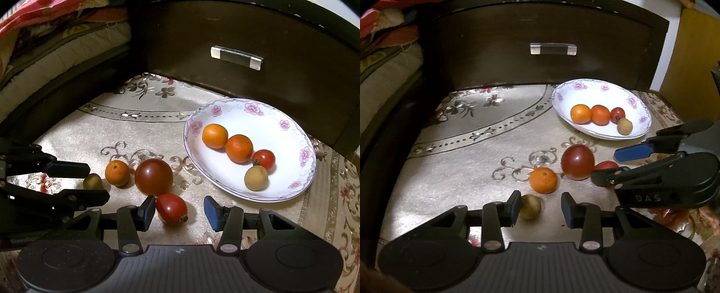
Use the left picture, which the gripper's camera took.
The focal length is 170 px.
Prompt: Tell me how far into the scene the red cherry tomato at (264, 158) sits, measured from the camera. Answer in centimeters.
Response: 18 cm.

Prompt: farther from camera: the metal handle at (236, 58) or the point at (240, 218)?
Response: The metal handle at (236, 58).

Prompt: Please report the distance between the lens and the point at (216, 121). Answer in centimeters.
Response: 25 cm.

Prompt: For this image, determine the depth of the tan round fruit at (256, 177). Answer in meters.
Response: 0.16 m.

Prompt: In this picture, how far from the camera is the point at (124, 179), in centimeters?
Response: 18 cm.

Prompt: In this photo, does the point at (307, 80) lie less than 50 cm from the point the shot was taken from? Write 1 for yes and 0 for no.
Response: 1

